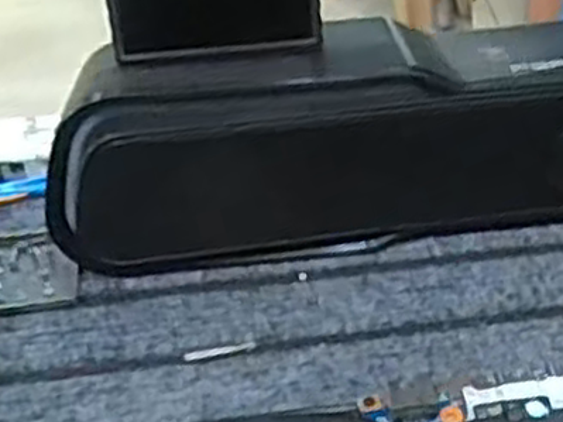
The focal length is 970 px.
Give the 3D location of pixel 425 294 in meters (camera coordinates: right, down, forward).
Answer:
(0.060, 0.034, 0.398)

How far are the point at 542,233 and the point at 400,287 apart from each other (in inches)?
2.80

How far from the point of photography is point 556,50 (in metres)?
0.395

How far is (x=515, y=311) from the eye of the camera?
1.281 ft

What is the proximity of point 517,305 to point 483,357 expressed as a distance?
0.032 metres

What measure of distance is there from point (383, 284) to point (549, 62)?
0.375 feet

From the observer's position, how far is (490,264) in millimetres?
408

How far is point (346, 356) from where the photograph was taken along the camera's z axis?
0.378 m

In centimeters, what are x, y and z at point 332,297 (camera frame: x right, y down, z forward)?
(2.1, 3.5, 39.9)

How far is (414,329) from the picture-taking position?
1.267 feet

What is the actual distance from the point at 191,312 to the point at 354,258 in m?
0.072

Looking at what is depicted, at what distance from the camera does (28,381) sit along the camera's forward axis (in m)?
0.380

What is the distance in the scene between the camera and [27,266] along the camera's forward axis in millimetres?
421

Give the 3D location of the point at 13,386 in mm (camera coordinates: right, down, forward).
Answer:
(-99, 65, 380)

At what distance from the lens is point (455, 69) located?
38.8 cm

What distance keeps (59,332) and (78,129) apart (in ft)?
0.268

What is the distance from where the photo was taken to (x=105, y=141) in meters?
0.375

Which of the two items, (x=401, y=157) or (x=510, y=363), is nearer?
(x=510, y=363)

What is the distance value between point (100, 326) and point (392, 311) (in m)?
0.117
